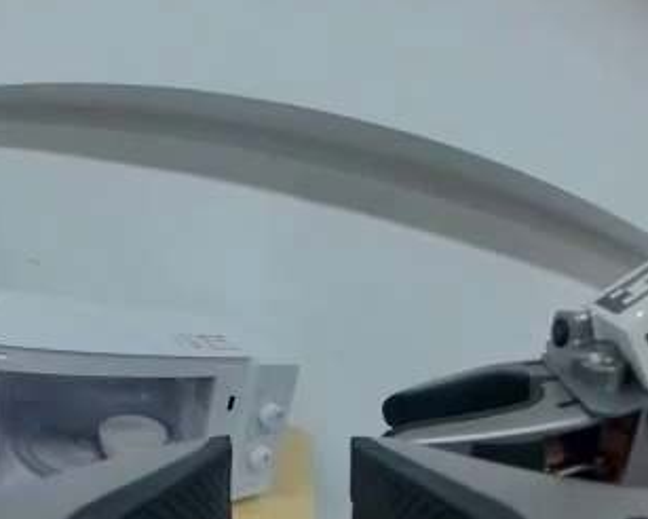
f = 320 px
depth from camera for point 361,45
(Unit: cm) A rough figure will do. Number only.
67
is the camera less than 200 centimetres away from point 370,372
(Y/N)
Y
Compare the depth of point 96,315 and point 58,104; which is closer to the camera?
point 96,315
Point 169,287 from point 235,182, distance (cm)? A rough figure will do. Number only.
34
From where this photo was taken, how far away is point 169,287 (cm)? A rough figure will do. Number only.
80
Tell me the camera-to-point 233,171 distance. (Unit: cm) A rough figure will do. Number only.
82
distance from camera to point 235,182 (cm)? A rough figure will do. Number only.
82
